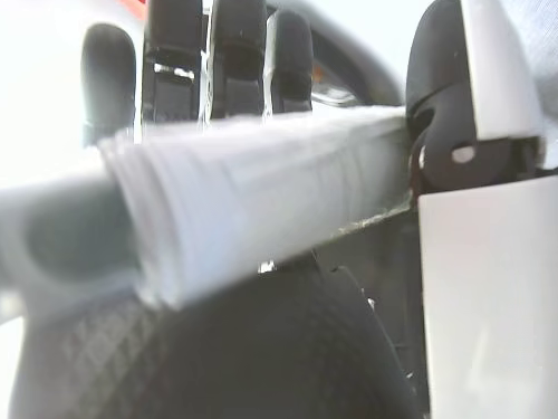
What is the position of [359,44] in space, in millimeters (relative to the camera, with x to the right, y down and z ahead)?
(46, -94, 203)

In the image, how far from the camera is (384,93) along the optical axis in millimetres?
241

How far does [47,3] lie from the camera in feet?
1.04

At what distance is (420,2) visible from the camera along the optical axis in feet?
0.49

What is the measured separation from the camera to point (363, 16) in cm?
17.9

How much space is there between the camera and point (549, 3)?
0.381 ft

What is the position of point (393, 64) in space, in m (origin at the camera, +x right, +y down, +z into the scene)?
(0.066, -0.084, 0.205)

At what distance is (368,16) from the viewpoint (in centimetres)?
17.7

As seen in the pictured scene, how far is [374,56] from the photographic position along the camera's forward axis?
8.13 inches

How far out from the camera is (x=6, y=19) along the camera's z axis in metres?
0.31

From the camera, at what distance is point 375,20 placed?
177 mm
